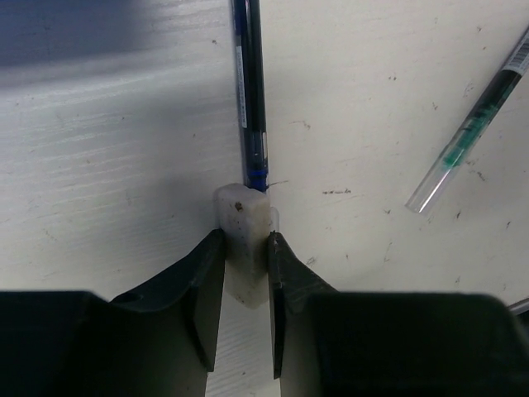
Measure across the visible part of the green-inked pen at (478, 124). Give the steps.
Actual span ≈ 1.1 cm
Edges: (467, 117), (485, 129)
Apparent span = √((485 − 467)² + (129 − 117)²) = 22 px
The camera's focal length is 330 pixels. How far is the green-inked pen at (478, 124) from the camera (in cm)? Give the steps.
Depth = focal length × actual span / apparent span = 330 × 1.1 / 22 = 16.5 cm
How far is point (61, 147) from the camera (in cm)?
11.6
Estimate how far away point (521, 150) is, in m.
0.194
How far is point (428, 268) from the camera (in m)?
0.209
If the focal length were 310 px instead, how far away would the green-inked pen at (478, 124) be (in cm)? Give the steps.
Depth = focal length × actual span / apparent span = 310 × 1.1 / 22 = 15.5 cm
